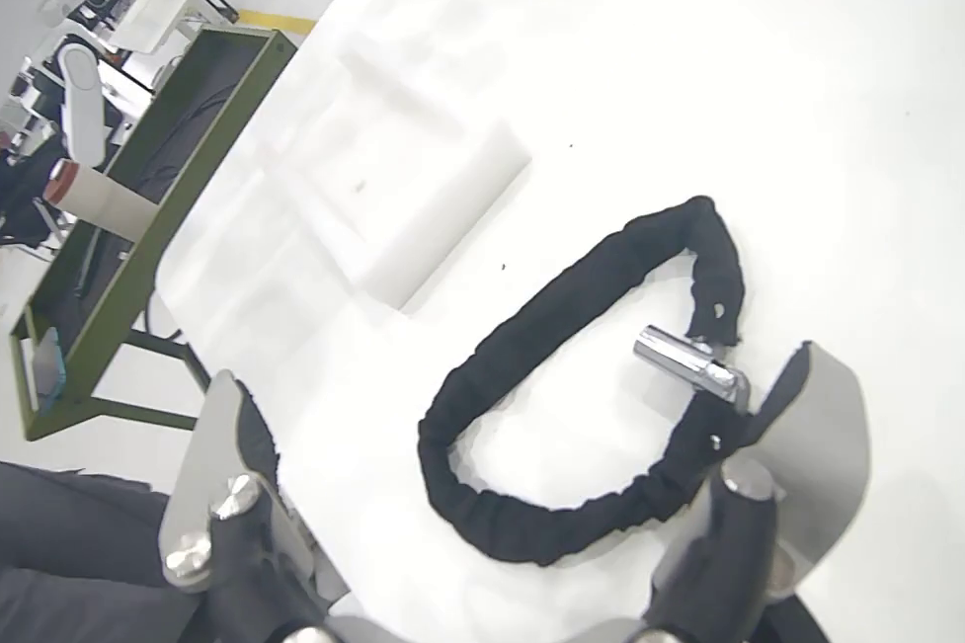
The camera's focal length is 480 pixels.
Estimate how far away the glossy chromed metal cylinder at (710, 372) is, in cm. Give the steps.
Physical span ~ 5.7 cm
Edges: (640, 331), (750, 395)
Span in pixels = sqrt((750 - 640)**2 + (395 - 331)**2) = 127 px
Depth = focal length * physical span / span in pixels = 480 * 5.7 / 127 = 21.5 cm
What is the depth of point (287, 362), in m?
0.419
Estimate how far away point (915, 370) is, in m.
0.208
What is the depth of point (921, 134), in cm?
23.4
